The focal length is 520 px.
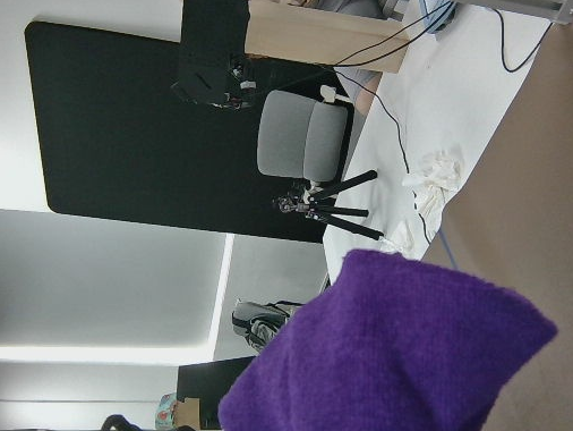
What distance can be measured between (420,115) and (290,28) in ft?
1.221

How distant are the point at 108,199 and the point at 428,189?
8.355ft

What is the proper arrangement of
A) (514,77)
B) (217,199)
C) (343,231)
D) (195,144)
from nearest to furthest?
(514,77) → (343,231) → (195,144) → (217,199)

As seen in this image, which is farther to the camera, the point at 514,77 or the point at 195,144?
the point at 195,144

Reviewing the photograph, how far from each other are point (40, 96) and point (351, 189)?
1989 mm

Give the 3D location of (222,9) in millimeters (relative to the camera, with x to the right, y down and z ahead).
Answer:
(-149, -479, 1217)

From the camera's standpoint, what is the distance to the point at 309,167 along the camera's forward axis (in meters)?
2.753

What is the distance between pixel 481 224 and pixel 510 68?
1.014 ft

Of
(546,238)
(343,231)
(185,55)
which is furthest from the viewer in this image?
(343,231)

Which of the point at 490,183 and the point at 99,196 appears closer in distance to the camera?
the point at 490,183

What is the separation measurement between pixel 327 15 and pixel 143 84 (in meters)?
1.704

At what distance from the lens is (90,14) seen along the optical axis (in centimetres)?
254.0

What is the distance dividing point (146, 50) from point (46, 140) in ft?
2.736

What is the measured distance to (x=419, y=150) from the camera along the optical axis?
1181 mm

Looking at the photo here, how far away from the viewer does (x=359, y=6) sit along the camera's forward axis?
1560 mm

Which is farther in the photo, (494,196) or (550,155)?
(494,196)

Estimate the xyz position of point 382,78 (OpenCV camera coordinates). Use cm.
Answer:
(26.4, -37.7, 144.3)

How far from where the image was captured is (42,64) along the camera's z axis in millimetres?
2667

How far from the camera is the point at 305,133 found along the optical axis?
2682 mm

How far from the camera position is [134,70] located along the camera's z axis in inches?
106.00

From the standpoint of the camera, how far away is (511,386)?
2.150ft

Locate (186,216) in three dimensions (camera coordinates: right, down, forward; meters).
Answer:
(-0.631, 0.003, 3.301)

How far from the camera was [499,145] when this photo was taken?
2.340 ft
